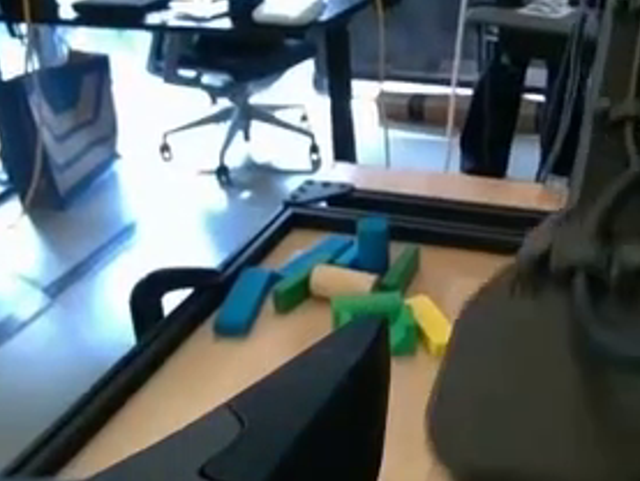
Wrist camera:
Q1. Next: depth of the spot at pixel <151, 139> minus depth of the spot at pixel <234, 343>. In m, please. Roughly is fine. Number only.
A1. 2.8

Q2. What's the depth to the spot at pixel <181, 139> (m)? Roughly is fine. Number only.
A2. 3.5

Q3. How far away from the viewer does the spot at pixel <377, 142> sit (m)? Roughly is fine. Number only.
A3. 3.2

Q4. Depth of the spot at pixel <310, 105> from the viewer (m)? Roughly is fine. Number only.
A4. 3.5

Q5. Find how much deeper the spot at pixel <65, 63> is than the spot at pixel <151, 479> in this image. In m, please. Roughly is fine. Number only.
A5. 2.9

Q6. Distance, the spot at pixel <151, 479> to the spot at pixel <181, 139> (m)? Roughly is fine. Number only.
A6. 3.5

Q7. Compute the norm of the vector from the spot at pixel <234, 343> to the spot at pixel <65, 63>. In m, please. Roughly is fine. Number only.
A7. 2.6

